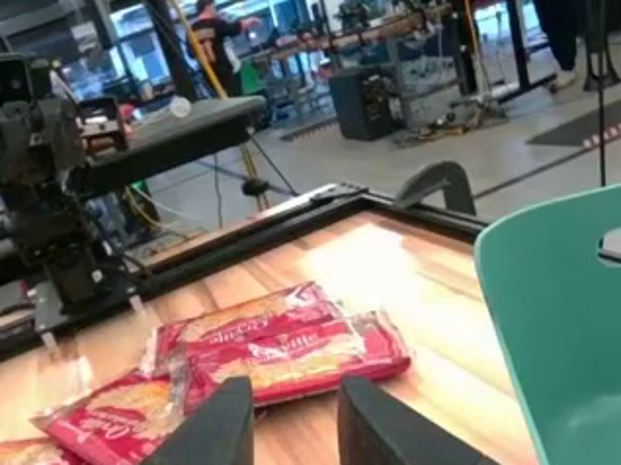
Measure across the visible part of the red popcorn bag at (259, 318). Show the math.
Physical span ≈ 17.4 cm
Edge pixels: (145, 355), (326, 297)
Span in the image = √((326 − 145)² + (355 − 297)²) = 190 px
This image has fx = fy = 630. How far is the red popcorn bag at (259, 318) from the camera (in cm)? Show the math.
Distance from the camera = focal length × physical span ÷ span in the image = 630 × 17.4 ÷ 190 = 57.7 cm
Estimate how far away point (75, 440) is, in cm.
46.5
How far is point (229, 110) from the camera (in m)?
1.057
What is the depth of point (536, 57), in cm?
450.0
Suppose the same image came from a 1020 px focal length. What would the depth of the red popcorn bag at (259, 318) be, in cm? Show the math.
Distance from the camera = focal length × physical span ÷ span in the image = 1020 × 17.4 ÷ 190 = 93.4 cm
